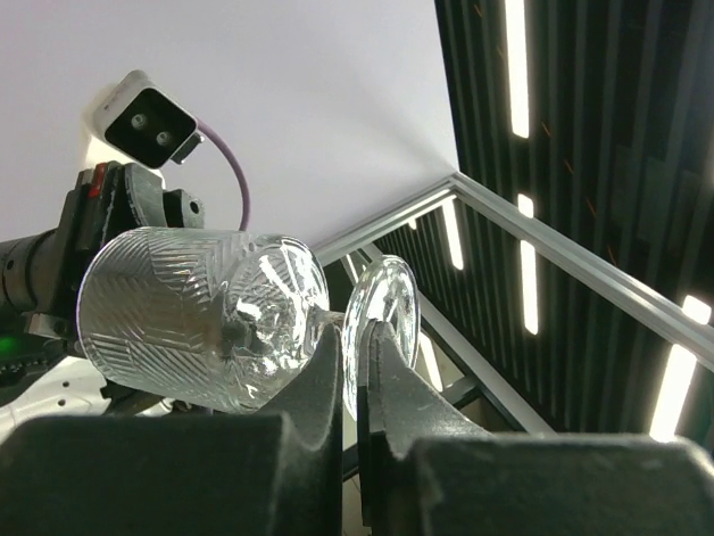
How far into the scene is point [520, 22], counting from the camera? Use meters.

Maybe 2.043 m.

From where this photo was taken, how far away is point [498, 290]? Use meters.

Looks like 3.477 m.

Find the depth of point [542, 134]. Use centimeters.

230.2 cm or so.

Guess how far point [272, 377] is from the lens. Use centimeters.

I'd say 16.8 cm.

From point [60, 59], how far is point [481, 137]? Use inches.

roughly 96.5 in

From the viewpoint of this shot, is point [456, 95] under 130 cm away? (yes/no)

no

